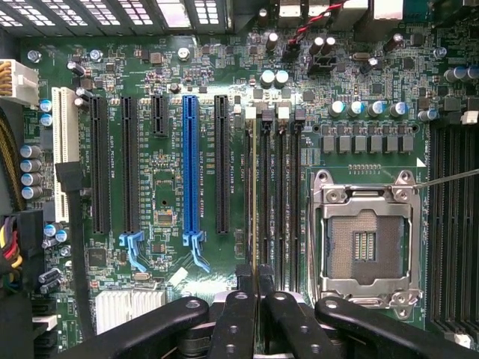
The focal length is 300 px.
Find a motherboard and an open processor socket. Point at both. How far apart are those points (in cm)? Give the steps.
Motherboard: pixel (165, 120), depth ~ 19.2 cm
Open processor socket: pixel (366, 242), depth ~ 19.8 cm
Offset in the image plane ~ 15.6 cm
Depth offset = 19.8 - 19.2 = 0.6 cm
Distance = sqrt(offset in the image plane**2 + depth offset**2) = sqrt(15.6**2 + 0.6**2) = 15.6 cm
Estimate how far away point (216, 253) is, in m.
0.20
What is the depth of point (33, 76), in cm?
19.1
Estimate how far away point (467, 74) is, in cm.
18.8
